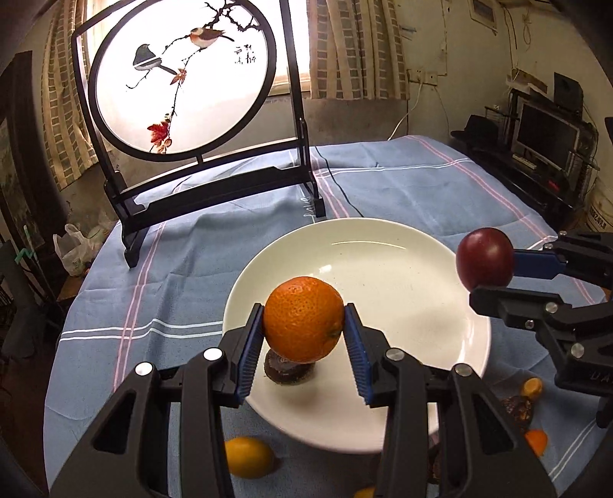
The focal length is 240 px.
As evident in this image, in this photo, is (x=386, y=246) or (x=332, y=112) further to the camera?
(x=332, y=112)

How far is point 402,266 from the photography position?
0.261m

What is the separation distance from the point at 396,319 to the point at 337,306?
0.434 ft

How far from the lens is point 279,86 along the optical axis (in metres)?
0.825

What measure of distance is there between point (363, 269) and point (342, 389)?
0.139 metres

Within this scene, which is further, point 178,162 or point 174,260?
point 178,162

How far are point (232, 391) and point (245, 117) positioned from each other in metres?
0.362

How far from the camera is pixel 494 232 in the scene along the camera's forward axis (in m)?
0.097

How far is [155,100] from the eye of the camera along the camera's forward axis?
0.242 meters

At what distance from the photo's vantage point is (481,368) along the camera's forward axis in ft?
0.439

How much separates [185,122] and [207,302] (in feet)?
0.875

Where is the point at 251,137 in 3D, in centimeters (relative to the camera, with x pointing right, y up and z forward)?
(-23.0, 51.5, 95.0)

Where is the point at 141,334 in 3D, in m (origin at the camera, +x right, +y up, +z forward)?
(-0.198, -0.100, 0.226)

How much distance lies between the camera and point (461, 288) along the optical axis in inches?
8.20

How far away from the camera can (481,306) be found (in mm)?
96

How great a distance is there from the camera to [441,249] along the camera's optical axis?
238 millimetres

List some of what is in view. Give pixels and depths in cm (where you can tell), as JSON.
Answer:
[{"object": "orange", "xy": [304, 319], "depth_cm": 10.2}, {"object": "yellow fruit", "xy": [248, 457]}, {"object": "blue striped tablecloth", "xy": [422, 180], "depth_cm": 42.2}, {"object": "white plate", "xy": [402, 276], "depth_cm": 25.2}]

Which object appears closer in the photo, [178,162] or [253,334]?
[253,334]
